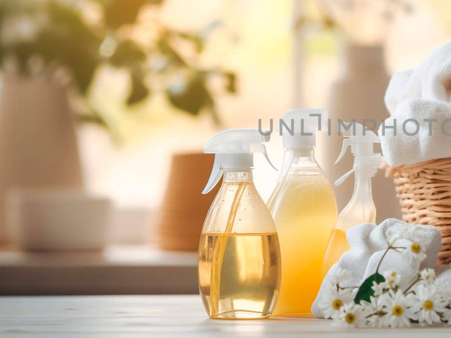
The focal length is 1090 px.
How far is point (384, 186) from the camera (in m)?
1.610
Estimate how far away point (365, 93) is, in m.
1.670
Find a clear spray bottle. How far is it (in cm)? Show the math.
Location: (238, 234)
Opposite edges: (235, 129), (240, 317)
Size in the image = sqrt((240 - 235)**2 + (317 - 129)**2) = 188 px
True size ~ 18.7 cm
Depth = focal length * true size / size in the image = 1090 * 18.7 / 188 = 108.4 cm
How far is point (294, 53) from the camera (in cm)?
200.1
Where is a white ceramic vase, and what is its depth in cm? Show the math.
Location: (359, 108)
Opposite edges: (356, 44), (377, 222)
Size in the image = sqrt((377 - 356)**2 + (222 - 44)**2) = 179 px
True size ~ 27.5 cm
Depth = focal length * true size / size in the image = 1090 * 27.5 / 179 = 167.5 cm
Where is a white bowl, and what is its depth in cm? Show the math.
Location: (58, 219)
Opposite edges: (9, 213), (109, 225)
Size in the image = sqrt((109 - 9)**2 + (225 - 213)**2) = 101 px
True size ~ 15.5 cm
Depth = focal length * true size / size in the image = 1090 * 15.5 / 101 = 167.3 cm
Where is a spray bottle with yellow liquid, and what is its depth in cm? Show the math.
Location: (302, 212)
Opposite edges: (299, 314), (303, 108)
Size in the image = sqrt((303 - 299)**2 + (314 - 108)**2) = 206 px
True size ~ 21.6 cm
Depth = focal length * true size / size in the image = 1090 * 21.6 / 206 = 114.3 cm
